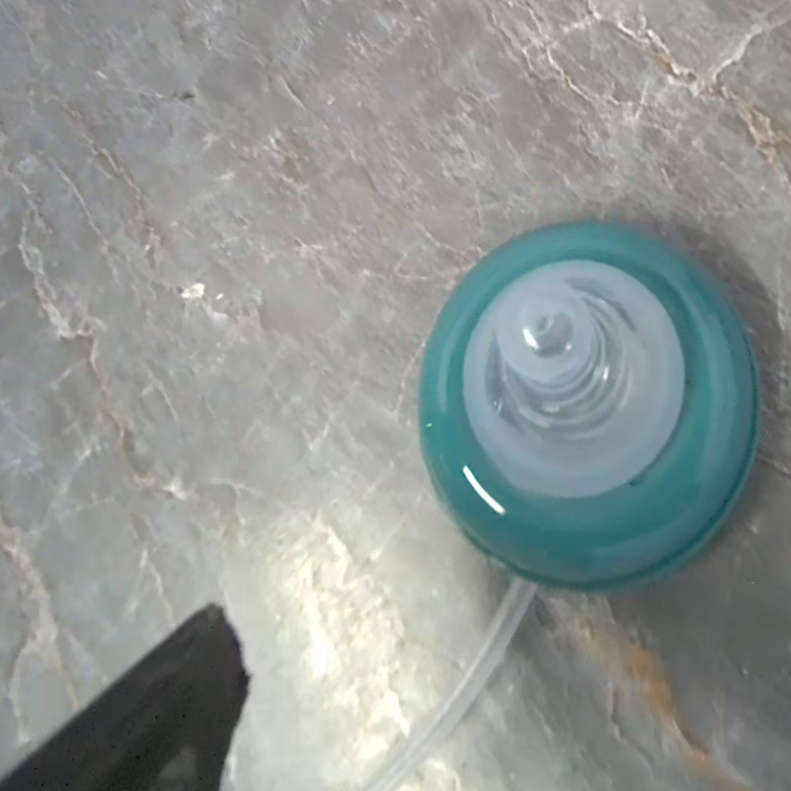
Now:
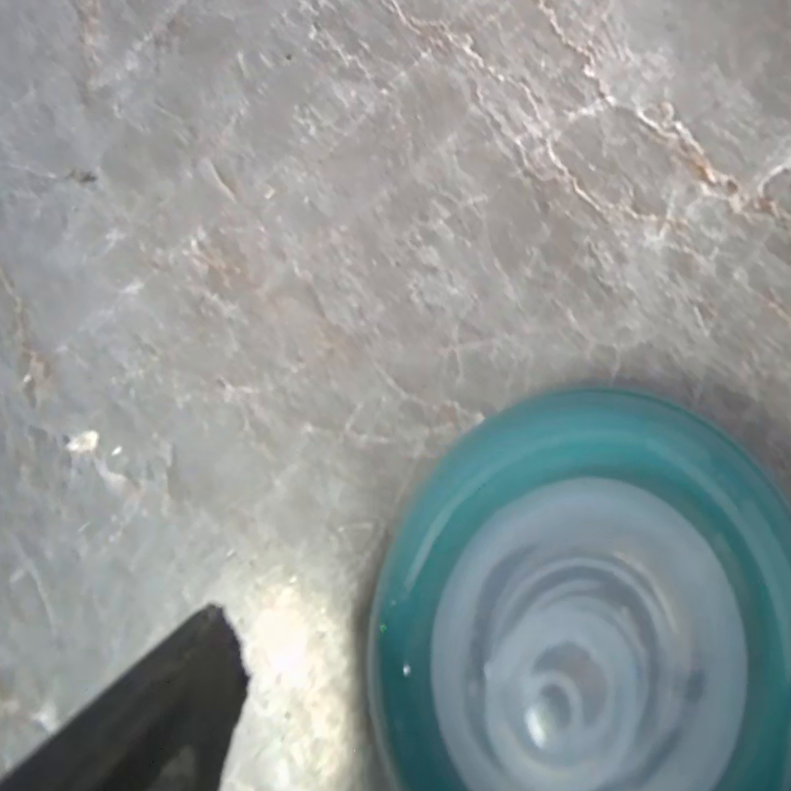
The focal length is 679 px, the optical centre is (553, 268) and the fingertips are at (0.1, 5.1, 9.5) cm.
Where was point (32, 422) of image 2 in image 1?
[153, 279]
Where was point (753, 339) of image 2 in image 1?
[707, 190]
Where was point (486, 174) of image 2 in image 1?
[500, 77]
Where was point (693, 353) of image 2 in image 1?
[661, 202]
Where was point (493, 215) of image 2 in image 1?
[505, 107]
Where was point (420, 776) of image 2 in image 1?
[452, 474]
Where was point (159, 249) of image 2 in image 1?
[246, 147]
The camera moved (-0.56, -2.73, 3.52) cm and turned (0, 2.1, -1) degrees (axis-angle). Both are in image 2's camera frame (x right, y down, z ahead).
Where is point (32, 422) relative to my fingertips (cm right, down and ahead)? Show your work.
In image 1: (153, 279)
Lens distortion: small
With the camera's turn undone = (153, 279) rotated by (0, -2.1, 1) degrees = (119, 272)
Parallax in y = 272 - 422 = -150 px
Pixels from centre = 272 - 268 = 4 px
Depth = (focal length * move down - pixels from centre * move ahead) / parallax = (679 * (-2.73) - 4 * 3.52) / (-150) = (-1853.67 - 14.08) / (-150) = -1867.75 / (-150) = 12.5 cm
Right of the camera: about -9.7 cm
Down from the camera: about 2.6 cm
Offset = (right, down, depth) - fingertips = (-9.7, 2.6, 12.5) - (0.1, 5.1, 9.5) = (-9.8, -2.5, 3.0) cm
If I closed now, would that point be between the fingertips? no
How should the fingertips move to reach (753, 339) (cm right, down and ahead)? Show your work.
In image 1: (707, 190)
Lens distortion: small
With the camera's turn undone = (707, 190) rotated by (0, -2.1, 1) degrees = (682, 193)
Parallax in y = 193 - 339 = -146 px
Pixels from centre = 193 - 268 = -75 px
Depth = (focal length * move down - pixels from centre * move ahead) / parallax = (679 * (-2.73) - (-75) * 3.52) / (-146) = (-1853.67 - (-264)) / (-146) = -1589.67 / (-146) = 10.9 cm
Right of the camera = (x - centre x) * depth / focal length = (753 - 553) * 10.9 / 679 = 3.2 cm
Down from the camera = (y - centre y) * depth / focal length = (339 - 268) * 10.9 / 679 = 1.1 cm
Offset = (right, down, depth) - fingertips = (3.2, 1.1, 10.9) - (0.1, 5.1, 9.5) = (3.1, -4.0, 1.4) cm
If I closed now, would that point be between the fingertips? no
